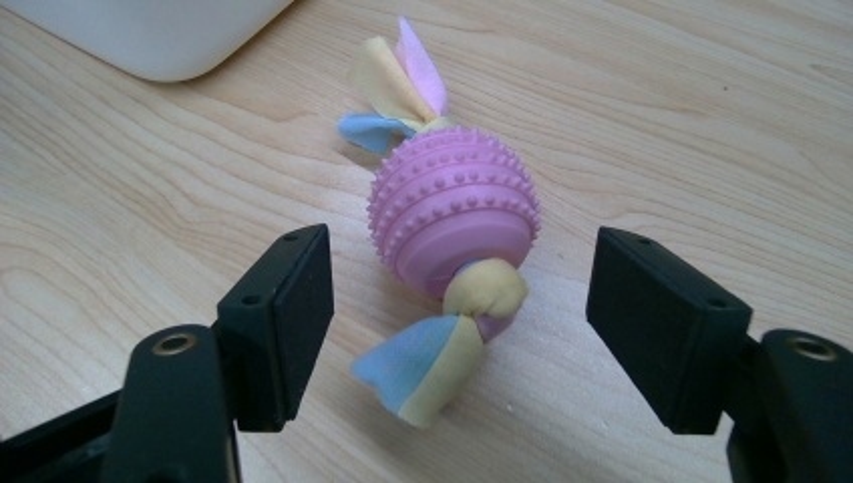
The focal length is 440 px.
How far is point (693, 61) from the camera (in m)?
0.226
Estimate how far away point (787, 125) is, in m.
0.207
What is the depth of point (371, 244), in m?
0.178
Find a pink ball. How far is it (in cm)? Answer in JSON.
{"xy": [453, 204], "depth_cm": 12.3}
